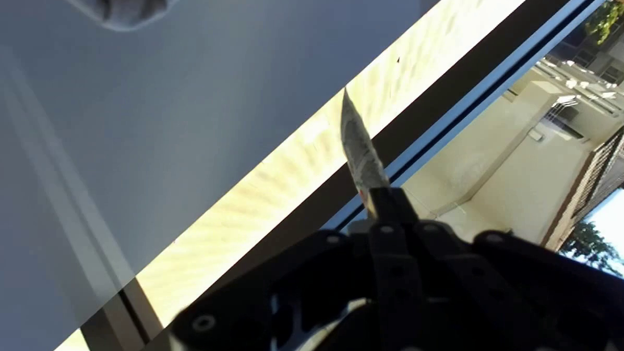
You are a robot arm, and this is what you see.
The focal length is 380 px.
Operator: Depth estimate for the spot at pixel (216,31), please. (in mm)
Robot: 275mm
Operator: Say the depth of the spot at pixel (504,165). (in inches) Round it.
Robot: 166in
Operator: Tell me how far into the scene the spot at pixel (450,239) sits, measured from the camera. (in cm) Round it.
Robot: 12cm
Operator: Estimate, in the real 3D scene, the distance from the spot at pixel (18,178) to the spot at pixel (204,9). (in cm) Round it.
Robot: 17cm
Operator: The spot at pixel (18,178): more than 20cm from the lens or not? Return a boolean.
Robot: True
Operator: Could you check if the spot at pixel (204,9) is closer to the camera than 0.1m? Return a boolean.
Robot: False
